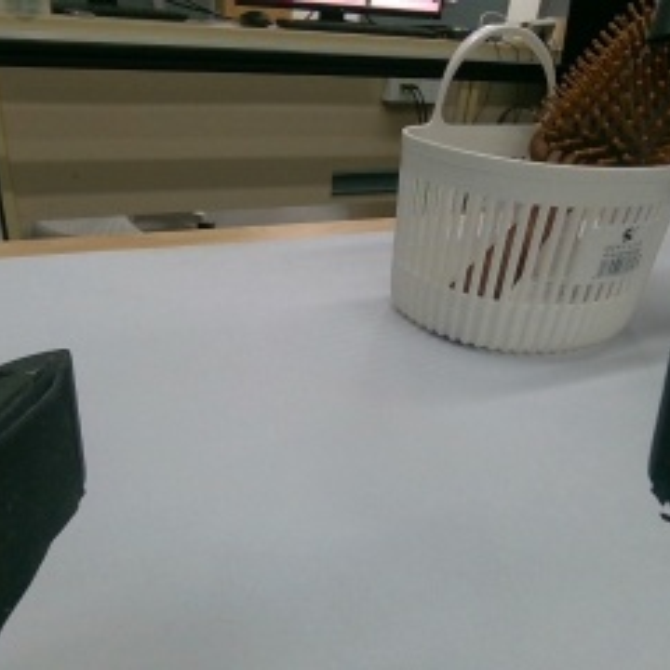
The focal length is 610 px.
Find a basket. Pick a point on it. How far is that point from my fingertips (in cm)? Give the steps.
Where the fingertips would meet: pixel (351, 375), depth ≈ 11.4 cm
Basket: pixel (531, 263), depth ≈ 29.5 cm
Ahead = object depth - fingertip depth = 29.5 - 11.4 = 18.1 cm
Right of the fingertips ≈ 10.3 cm
Down from the fingertips ≈ -4.2 cm
Total distance = sqrt(ahead^2 + right^2 + down^2) = sqrt(18.1^2 + 10.3^2 + (-4.2)^2) = 21.2 cm
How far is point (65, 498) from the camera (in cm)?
8.7
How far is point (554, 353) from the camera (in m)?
0.327
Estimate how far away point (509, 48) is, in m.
1.334
